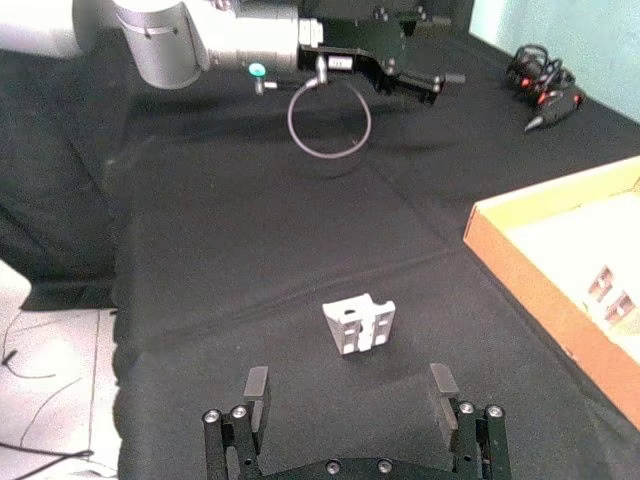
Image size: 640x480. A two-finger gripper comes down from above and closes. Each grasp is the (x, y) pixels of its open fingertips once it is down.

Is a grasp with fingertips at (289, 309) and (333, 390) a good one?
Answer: No

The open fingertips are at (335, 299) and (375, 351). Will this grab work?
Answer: Yes

